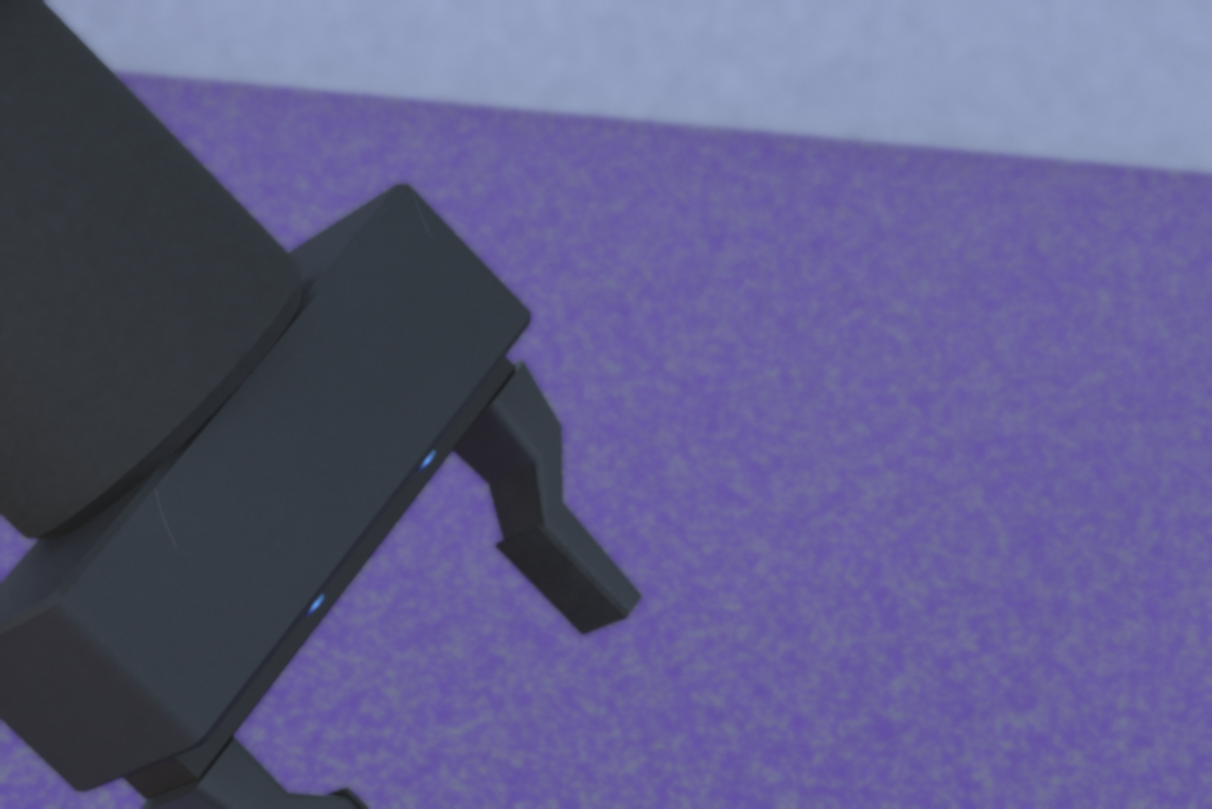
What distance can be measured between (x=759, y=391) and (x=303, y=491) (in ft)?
7.037

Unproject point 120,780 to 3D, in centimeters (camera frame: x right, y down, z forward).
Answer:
(-31.3, 24.2, 210.3)

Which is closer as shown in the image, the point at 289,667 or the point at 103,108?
the point at 103,108

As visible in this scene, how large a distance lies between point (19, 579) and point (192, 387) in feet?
0.151

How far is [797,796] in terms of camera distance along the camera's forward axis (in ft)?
7.129

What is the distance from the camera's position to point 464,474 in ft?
8.158

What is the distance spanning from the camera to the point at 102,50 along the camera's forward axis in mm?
3042

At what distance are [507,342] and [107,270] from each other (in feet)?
0.255

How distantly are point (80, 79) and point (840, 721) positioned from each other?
1.786 m

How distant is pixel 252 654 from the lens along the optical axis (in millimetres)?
503

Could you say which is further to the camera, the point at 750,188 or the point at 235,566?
the point at 750,188

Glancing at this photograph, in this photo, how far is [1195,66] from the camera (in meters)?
3.081

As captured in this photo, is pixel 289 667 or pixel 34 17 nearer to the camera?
pixel 34 17

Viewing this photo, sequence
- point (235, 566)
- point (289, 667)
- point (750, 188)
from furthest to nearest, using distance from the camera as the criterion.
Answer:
point (750, 188)
point (289, 667)
point (235, 566)

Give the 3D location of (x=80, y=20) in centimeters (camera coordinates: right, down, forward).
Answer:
(-48.7, -35.6, 302.7)

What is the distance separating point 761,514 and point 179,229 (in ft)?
6.531

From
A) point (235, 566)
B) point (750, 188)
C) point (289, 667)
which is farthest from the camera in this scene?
point (750, 188)

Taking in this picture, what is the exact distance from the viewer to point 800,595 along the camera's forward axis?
2.391 meters

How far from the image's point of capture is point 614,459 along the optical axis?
2.531 m

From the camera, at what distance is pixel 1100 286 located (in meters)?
2.894

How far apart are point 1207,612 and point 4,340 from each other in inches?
79.54

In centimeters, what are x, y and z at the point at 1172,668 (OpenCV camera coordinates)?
(41.0, 19.1, 236.3)

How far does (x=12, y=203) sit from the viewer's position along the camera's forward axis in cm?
49.2
